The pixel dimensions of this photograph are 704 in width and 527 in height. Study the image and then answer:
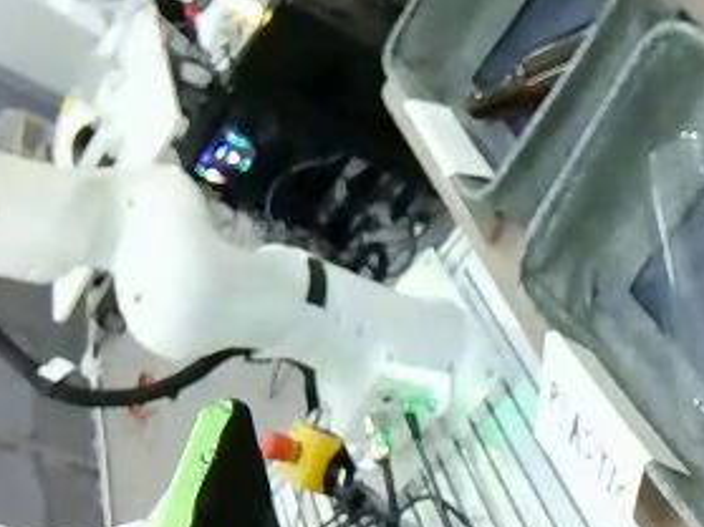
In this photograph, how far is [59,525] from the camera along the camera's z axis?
135.11 inches

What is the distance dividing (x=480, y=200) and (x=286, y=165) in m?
1.82

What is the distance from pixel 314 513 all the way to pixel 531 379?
34.6 cm

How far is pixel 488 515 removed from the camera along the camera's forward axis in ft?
2.77

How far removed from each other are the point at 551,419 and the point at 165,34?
1966 mm

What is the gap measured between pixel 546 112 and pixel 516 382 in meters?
0.32

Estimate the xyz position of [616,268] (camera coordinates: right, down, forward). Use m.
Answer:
(0.188, 0.005, 0.637)

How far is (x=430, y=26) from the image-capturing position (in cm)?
86.0

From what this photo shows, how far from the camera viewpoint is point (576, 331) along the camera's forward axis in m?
0.61

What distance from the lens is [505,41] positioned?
855mm

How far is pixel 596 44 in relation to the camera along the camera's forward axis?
0.62 m

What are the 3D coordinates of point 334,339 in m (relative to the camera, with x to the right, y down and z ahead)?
(-0.018, 0.074, 0.898)

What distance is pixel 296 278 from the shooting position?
2.834ft

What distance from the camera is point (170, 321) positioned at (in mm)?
786

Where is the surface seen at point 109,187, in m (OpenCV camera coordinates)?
(-0.214, -0.064, 0.791)

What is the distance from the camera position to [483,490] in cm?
85.9

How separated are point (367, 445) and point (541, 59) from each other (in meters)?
0.46
